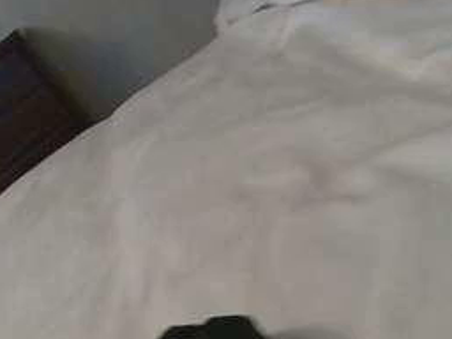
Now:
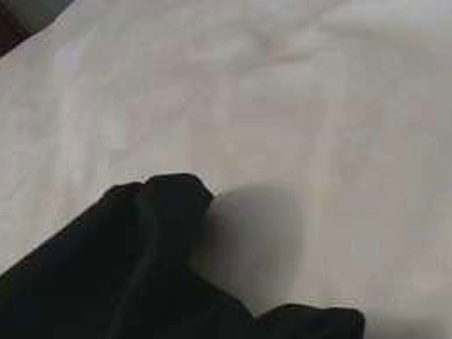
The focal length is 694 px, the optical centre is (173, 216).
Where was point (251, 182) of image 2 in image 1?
[306, 327]
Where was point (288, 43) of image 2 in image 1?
[343, 180]
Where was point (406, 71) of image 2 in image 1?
out of view
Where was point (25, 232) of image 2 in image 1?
out of view
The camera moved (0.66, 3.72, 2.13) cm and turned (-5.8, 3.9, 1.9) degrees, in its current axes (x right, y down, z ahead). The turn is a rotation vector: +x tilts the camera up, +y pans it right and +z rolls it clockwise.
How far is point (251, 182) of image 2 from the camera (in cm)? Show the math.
Same point in image 1: (306, 327)
Lens distortion: small
Corrected for the turn = (306, 327) rotated by (5.8, -3.9, -1.9) degrees = (259, 251)
Disparity in y = 251 - 182 = 69 px
Pixels from centre = 251 - 216 = 35 px
Depth = (focal length · move down - pixels from centre · move ahead) / disparity = (694 · 3.72 - 35 · 2.13) / 69 = (2581.68 - 74.55) / 69 = 2507.13 / 69 = 36.3 cm
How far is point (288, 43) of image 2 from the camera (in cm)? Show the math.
Same point in image 1: (343, 180)
Lens distortion: small
Corrected for the turn = (343, 180) rotated by (5.8, -3.9, -1.9) degrees = (293, 105)
Disparity in y = 105 - 43 = 62 px
Pixels from centre = 105 - 216 = -111 px
Depth = (focal length · move down - pixels from centre · move ahead) / disparity = (694 · 3.72 - (-111) · 2.13) / 62 = (2581.68 - (-236.43)) / 62 = 2818.11 / 62 = 45.5 cm
